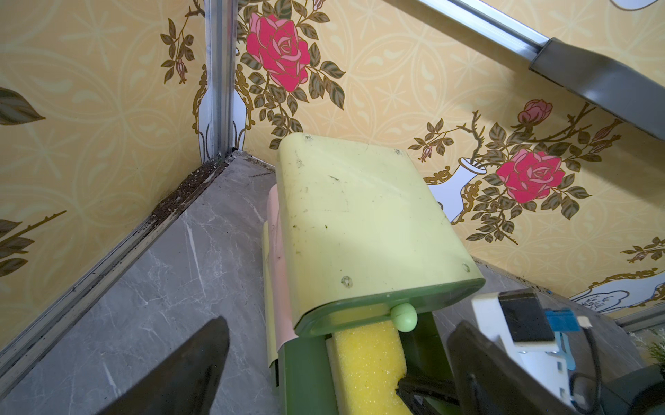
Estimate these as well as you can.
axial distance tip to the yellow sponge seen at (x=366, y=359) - 3 inches
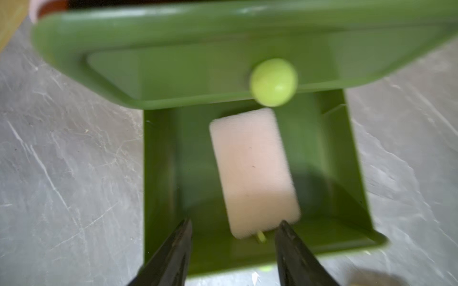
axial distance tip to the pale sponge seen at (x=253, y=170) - 3 inches
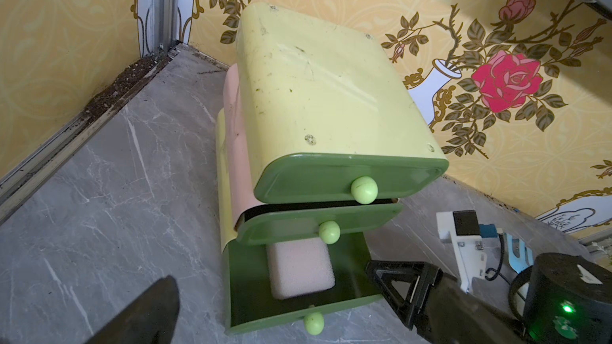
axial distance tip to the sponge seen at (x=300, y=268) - 6 inches
